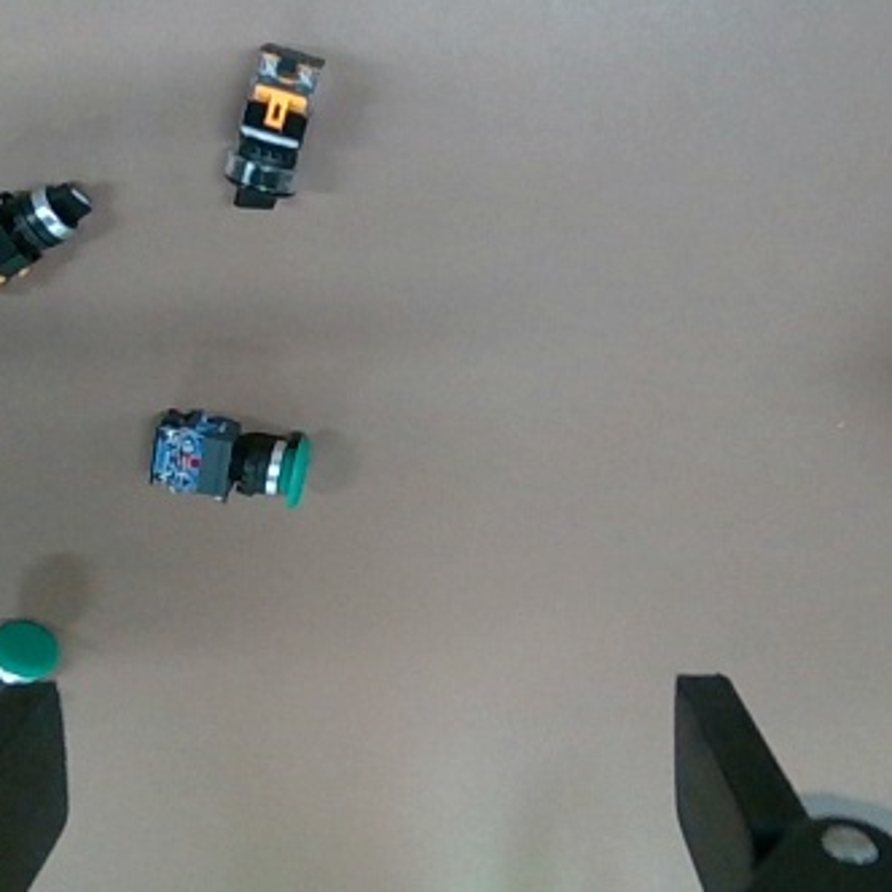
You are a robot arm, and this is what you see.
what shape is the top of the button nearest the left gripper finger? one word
Round
For the green push-buttons located at [224, 458], what's the left/right correction for the gripper?
Best guess: 3.7 in left.
how far do the fingers have to go forward to get to the green push-buttons located at [224, 458]
14.3 in more.
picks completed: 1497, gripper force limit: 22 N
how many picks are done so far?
1497 picks
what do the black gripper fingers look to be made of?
They look like black plastic.
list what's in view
Several push-button switches on a plain greyish-brown surface, plus two black gripper fingers at the bottom edge.
